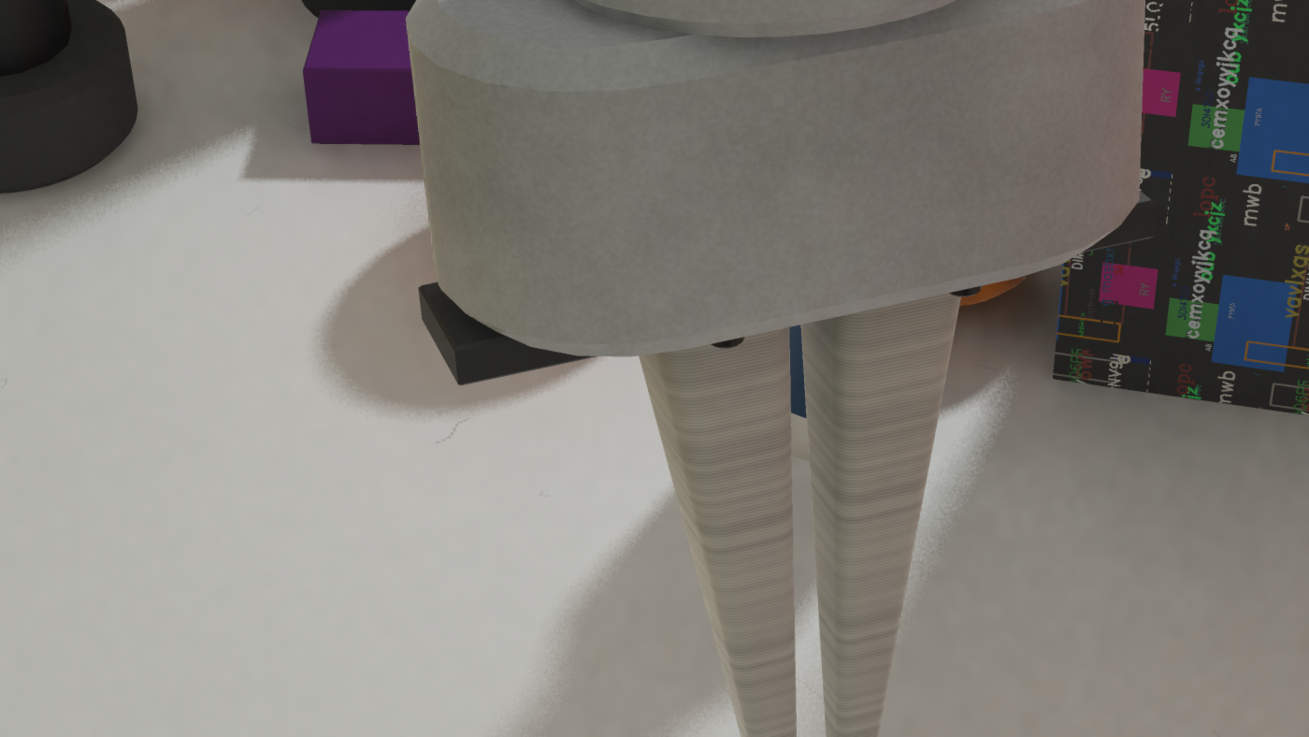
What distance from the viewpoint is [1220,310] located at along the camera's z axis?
28.81 inches

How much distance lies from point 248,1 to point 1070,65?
637mm

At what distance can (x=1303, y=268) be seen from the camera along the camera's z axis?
71.6 cm

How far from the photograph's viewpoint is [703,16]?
321 millimetres

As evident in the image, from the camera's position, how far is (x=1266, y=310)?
2.388ft

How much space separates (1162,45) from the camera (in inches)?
27.04

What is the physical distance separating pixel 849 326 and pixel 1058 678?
1.041 ft

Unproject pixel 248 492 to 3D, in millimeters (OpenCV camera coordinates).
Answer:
(-111, 34, 731)

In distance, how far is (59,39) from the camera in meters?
0.847

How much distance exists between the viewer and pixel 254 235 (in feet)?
2.715

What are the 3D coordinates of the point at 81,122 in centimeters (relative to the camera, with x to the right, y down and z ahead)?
(-18.1, -7.8, 84.3)

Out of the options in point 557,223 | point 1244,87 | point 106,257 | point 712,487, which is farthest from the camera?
point 106,257

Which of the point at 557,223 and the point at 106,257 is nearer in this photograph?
the point at 557,223

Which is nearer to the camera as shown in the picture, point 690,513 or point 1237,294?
point 690,513

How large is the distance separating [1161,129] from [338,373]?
0.244 metres

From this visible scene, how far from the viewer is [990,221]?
348 millimetres

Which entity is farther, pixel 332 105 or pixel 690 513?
pixel 332 105

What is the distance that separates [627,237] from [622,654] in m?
0.356

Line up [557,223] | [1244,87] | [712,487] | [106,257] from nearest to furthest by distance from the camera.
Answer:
[557,223], [712,487], [1244,87], [106,257]

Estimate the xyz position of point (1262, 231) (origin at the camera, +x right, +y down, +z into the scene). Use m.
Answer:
(0.162, -0.037, 0.713)

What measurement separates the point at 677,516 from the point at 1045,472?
0.102 m

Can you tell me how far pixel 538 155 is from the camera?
329mm

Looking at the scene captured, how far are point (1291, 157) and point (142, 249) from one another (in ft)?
1.143
